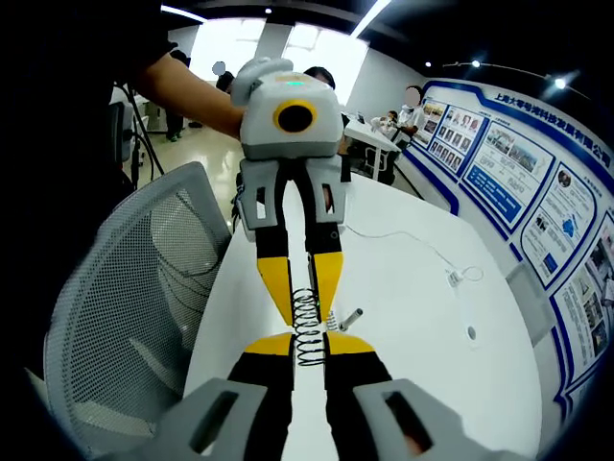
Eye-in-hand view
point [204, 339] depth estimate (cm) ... 22.7
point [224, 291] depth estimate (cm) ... 29.2
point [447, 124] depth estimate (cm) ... 251.4
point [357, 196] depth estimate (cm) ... 67.5
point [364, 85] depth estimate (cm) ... 341.1
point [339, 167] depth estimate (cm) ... 15.9
